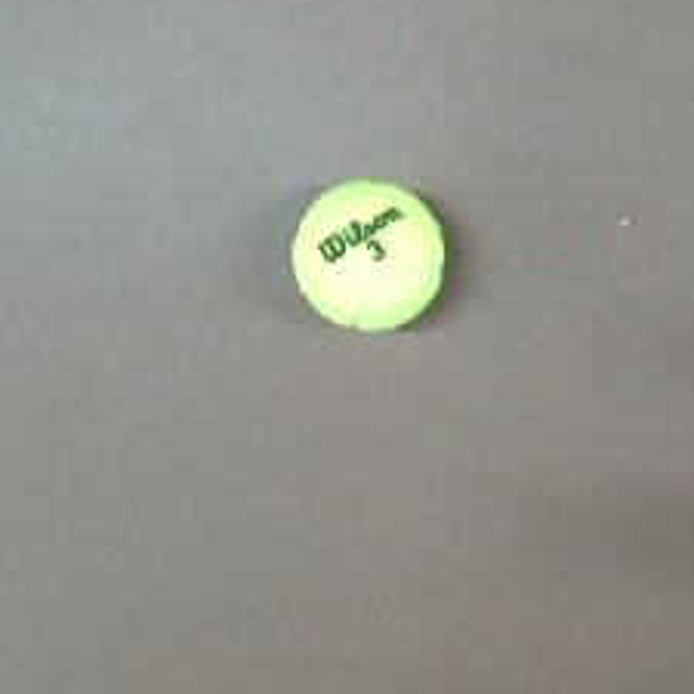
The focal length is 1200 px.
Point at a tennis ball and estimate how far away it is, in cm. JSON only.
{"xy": [368, 260], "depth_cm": 52.8}
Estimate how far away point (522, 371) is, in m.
0.59
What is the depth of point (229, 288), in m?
0.58
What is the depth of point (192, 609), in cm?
61.0
